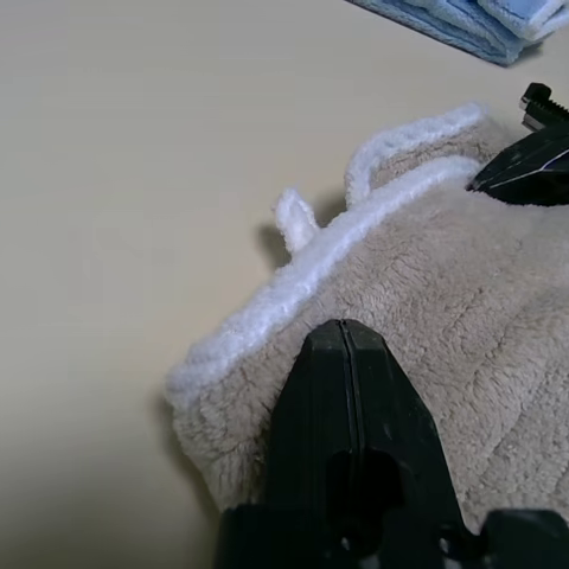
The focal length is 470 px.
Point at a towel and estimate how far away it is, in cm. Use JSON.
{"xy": [532, 332], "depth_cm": 15.8}
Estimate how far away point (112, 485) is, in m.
0.107
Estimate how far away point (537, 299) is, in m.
0.170
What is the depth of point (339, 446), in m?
0.102
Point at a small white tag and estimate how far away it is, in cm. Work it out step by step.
Pixel: (295, 219)
Opposite edges: (284, 192), (305, 244)
Span in pixels = √((305 − 284)² + (244 − 192)²) = 56 px
Actual span ≈ 2.1 cm
Depth = focal length × actual span / span in pixels = 470 × 2.1 / 56 = 17.6 cm
